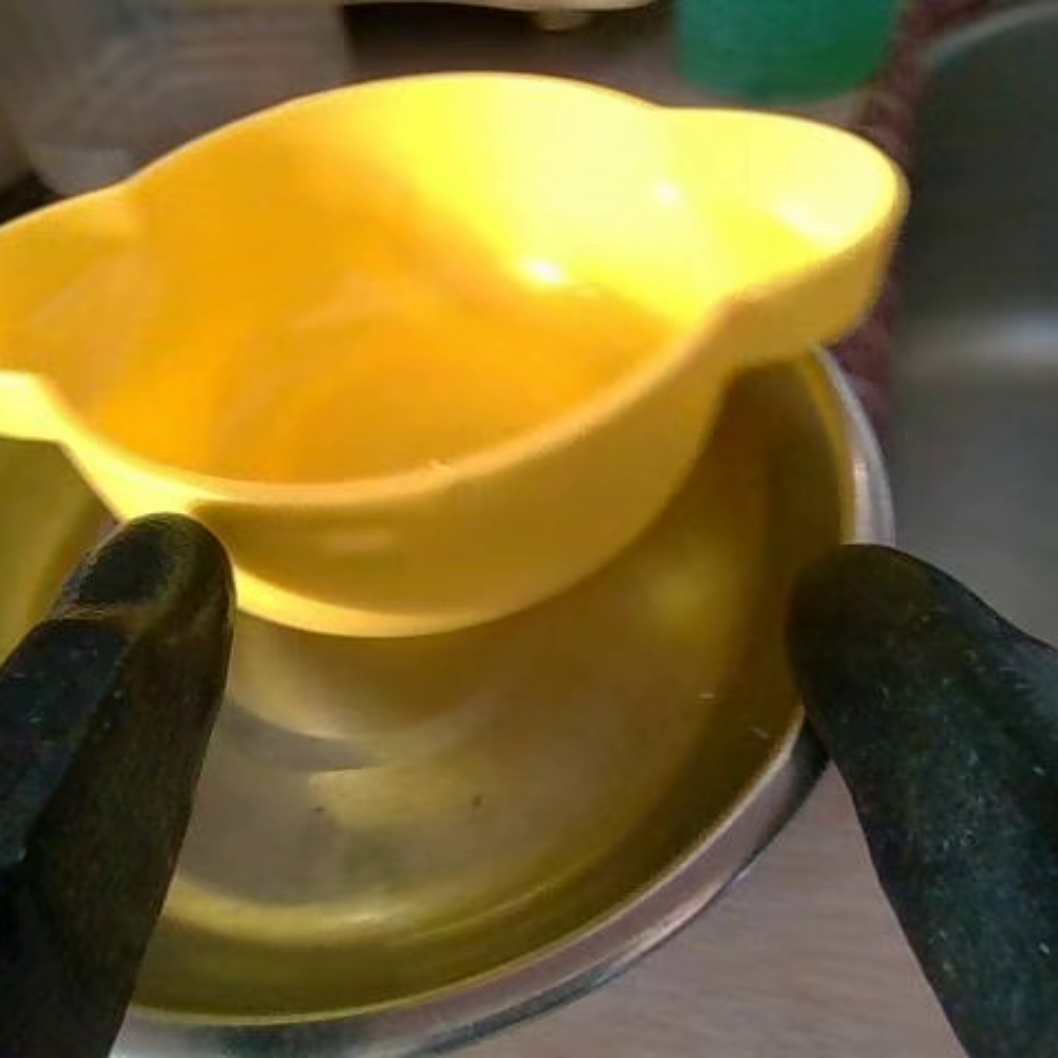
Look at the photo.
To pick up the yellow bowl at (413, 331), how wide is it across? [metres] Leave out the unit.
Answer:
0.11
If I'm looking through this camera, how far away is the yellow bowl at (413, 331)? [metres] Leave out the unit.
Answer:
0.17
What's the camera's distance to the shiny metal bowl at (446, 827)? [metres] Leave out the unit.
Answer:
0.13
